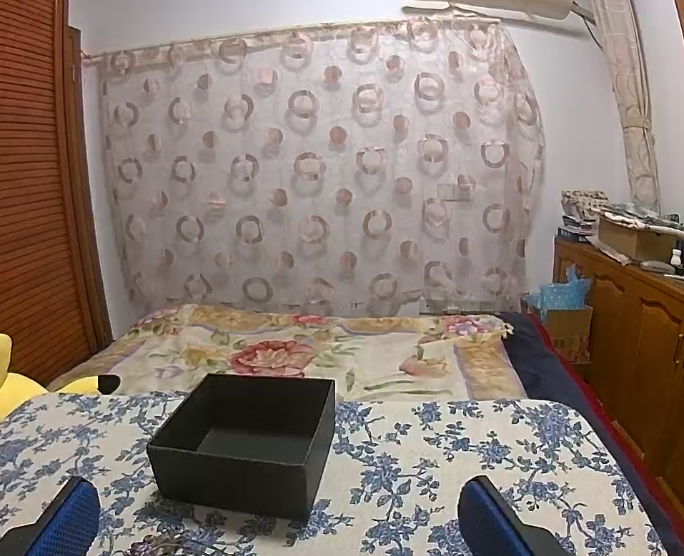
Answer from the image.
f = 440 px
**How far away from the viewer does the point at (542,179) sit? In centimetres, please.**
Maybe 213.7 cm.

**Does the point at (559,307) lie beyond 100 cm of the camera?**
Yes

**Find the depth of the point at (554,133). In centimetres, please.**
Depth: 207.6 cm.

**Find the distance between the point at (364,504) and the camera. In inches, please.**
Its depth is about 12.3 in.

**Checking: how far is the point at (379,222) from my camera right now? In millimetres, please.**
It's about 2225 mm away.

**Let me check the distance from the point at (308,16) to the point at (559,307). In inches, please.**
About 73.0 in apart.

